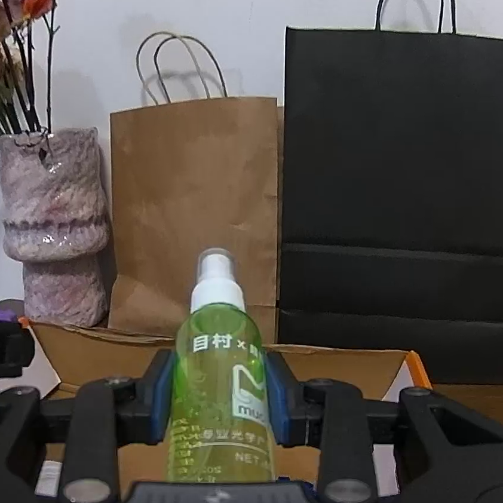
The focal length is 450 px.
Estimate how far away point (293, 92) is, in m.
0.372
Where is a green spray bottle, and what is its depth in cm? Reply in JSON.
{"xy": [219, 430], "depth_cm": 10.5}
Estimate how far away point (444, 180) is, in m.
0.346
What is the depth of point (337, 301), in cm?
39.7
